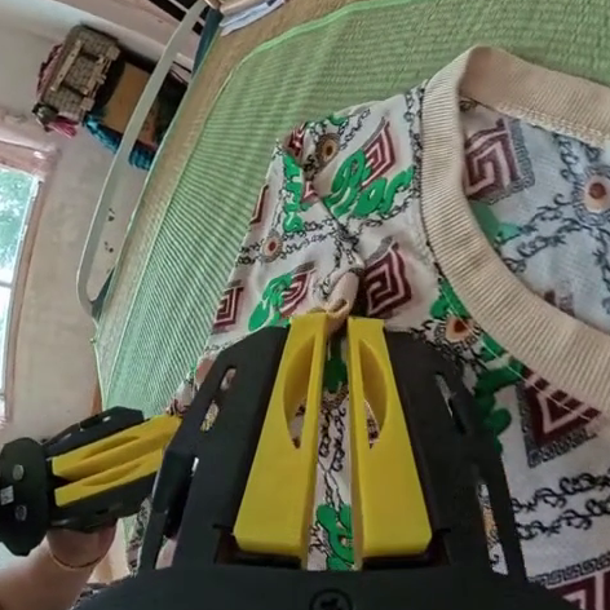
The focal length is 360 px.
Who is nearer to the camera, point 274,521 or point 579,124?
point 274,521

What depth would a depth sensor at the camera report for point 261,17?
17 in

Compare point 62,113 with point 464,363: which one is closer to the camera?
point 464,363

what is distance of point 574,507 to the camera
3 in

